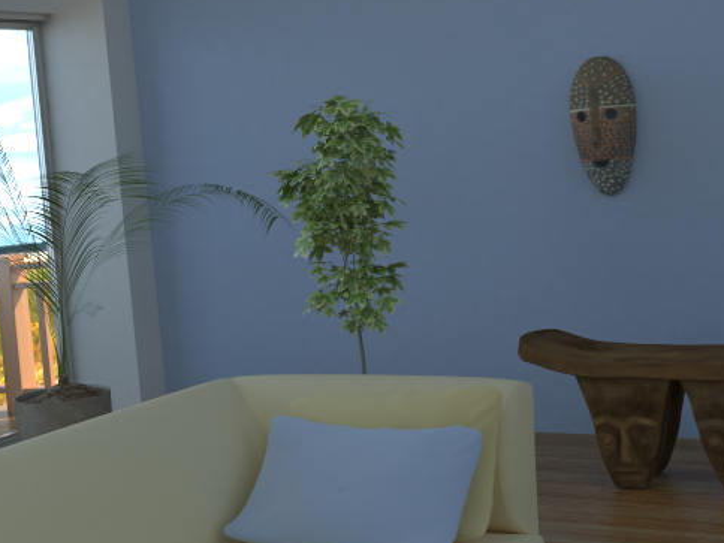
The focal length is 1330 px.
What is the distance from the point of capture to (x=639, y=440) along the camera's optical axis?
457cm

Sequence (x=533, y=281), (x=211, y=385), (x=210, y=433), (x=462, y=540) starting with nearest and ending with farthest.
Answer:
(x=462, y=540) → (x=210, y=433) → (x=211, y=385) → (x=533, y=281)

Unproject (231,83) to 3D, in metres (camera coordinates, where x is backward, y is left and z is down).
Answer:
(-6.03, 0.60, -0.86)

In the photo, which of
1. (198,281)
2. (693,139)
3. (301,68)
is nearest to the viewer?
(693,139)

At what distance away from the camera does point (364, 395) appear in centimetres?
317

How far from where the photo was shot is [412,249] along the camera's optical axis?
18.7ft

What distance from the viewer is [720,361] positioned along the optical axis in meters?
4.40

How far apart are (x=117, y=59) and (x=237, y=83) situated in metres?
0.62

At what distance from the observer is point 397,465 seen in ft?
9.65

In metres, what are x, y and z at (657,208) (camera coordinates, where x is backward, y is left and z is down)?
(-5.20, -1.11, -0.24)

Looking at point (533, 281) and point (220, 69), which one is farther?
point (220, 69)

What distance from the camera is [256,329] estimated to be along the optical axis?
6.13m

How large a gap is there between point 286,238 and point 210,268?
1.49 ft

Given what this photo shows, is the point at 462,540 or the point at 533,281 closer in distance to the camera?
the point at 462,540

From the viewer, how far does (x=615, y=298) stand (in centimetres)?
532

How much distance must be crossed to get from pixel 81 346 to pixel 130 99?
4.02 feet

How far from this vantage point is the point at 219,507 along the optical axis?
10.1 ft

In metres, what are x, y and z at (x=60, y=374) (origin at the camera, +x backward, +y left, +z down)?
(-5.12, 1.17, 0.41)

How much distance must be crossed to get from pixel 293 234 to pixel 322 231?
1566 millimetres

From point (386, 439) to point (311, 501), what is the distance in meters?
0.22

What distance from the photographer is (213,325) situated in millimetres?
6245

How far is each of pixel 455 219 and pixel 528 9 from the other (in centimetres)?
91

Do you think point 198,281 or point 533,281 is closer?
point 533,281
